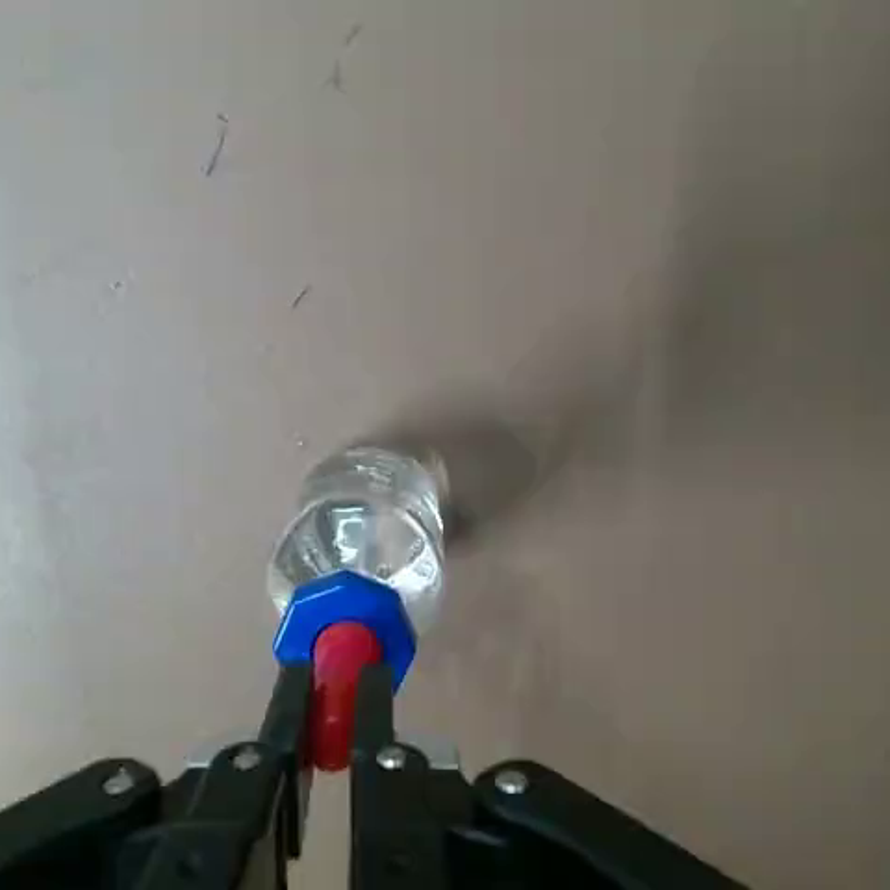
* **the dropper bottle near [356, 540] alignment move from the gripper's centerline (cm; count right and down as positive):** (0.2, -2.1)
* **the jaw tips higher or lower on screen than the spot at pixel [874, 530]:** lower
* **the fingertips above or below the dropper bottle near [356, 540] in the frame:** below
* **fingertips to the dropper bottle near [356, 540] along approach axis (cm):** 5.9
